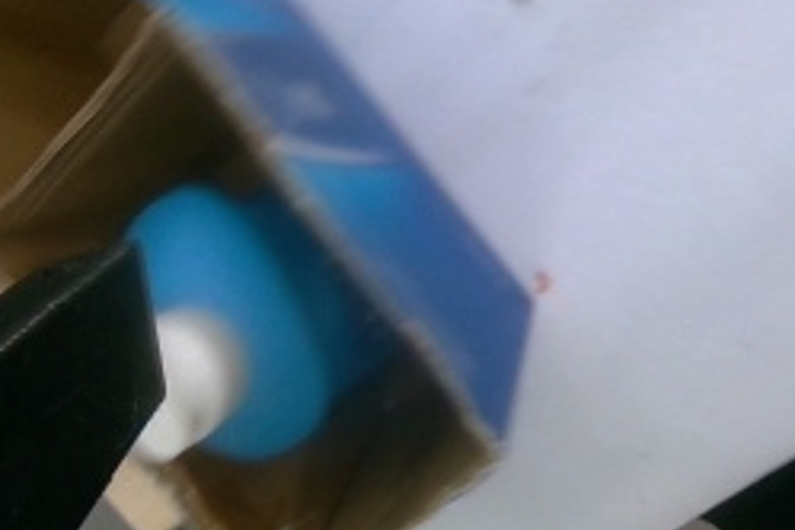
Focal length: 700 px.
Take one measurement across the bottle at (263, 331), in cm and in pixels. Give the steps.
Physical span ≈ 7.7 cm
Endpoints: (257, 199), (269, 454)
Span in the image = √((269 - 257)² + (454 - 199)²) = 255 px
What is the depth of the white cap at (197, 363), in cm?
16.7
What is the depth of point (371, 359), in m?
0.235
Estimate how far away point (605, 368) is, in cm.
34.5
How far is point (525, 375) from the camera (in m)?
0.352
